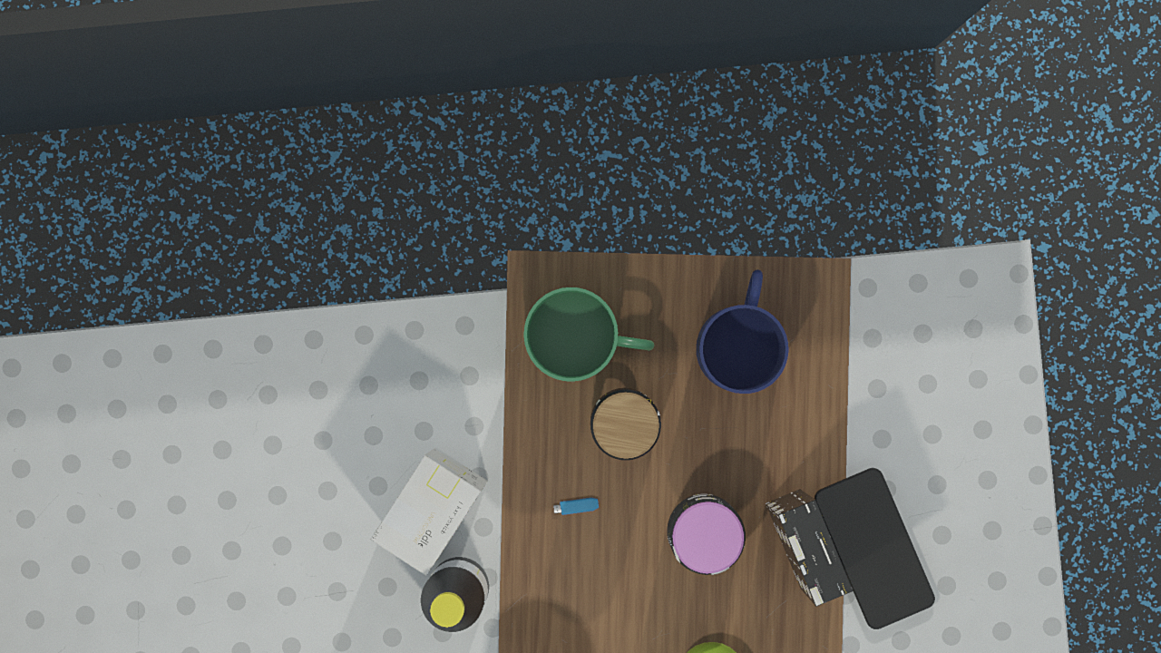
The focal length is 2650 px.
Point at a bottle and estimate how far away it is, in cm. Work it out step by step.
Position in the image: (454, 594)
Opposite edges: (427, 580), (483, 608)
Size in pixels = sqrt((483 - 427)^2 + (608 - 580)^2) = 63 px
True size: about 5.8 cm
Depth = focal length * true size / size in pixels = 2650 * 5.8 / 63 = 244.0 cm
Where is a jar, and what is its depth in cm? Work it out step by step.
Position in the image: (625, 423)
Opposite edges: (625, 388), (625, 460)
Size in pixels = 460 - 388 = 72 px
True size: about 6.8 cm
Depth = focal length * true size / size in pixels = 2650 * 6.8 / 72 = 250.3 cm
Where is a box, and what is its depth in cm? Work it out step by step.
Position in the image: (429, 510)
Opposite edges: (401, 492), (457, 528)
Size in pixels = sqrt((457 - 401)^2 + (528 - 492)^2) = 67 px
True size: about 6.2 cm
Depth = focal length * true size / size in pixels = 2650 * 6.2 / 67 = 245.2 cm
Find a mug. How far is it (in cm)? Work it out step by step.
Position in the image: (573, 335)
Opposite edges: (551, 376), (609, 308)
Size in pixels = sqrt((609 - 551)^2 + (376 - 308)^2) = 89 px
True size: about 8.9 cm
Depth = focal length * true size / size in pixels = 2650 * 8.9 / 89 = 265.0 cm
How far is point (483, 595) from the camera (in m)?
2.510
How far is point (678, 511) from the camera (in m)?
2.561
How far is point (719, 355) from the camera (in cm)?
263.4
